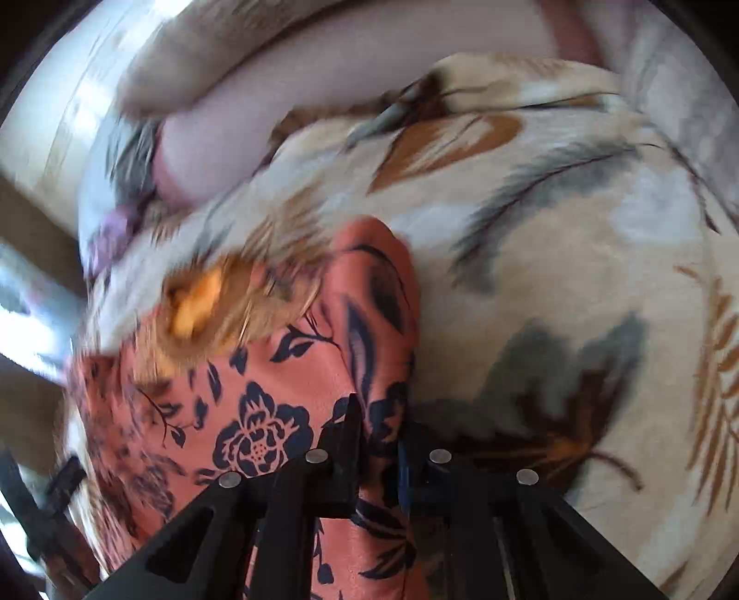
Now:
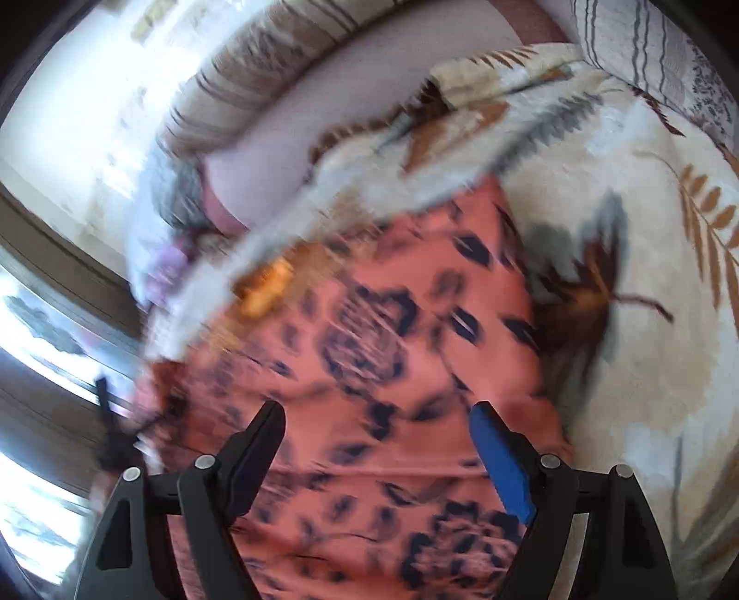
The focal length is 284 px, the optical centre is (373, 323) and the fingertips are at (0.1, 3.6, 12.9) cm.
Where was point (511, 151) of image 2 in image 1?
[519, 192]
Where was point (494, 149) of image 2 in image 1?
[497, 184]
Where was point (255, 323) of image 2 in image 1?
[177, 345]
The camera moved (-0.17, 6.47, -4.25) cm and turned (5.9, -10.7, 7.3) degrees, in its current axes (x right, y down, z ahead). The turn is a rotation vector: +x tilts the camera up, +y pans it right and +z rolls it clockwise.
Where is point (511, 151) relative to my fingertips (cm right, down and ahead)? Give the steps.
Same point in image 1: (519, 192)
Lens distortion: too large to triangulate
Depth by eye ≈ 19.6 cm
Right of the camera ≈ 12.3 cm
Down from the camera ≈ -15.4 cm
From the fingertips = (right, down, depth) - fingertips = (12.3, -15.4, 19.6) - (0.1, 3.6, 12.9) = (12.2, -19.0, 6.7) cm
Between the fingers? no
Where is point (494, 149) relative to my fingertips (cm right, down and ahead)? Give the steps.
Same point in image 1: (497, 184)
Lens distortion: too large to triangulate
Depth by eye ≈ 21.1 cm
Right of the camera ≈ 11.3 cm
Down from the camera ≈ -16.3 cm
From the fingertips = (right, down, depth) - fingertips = (11.3, -16.3, 21.1) - (0.1, 3.6, 12.9) = (11.2, -19.9, 8.2) cm
Between the fingers? no
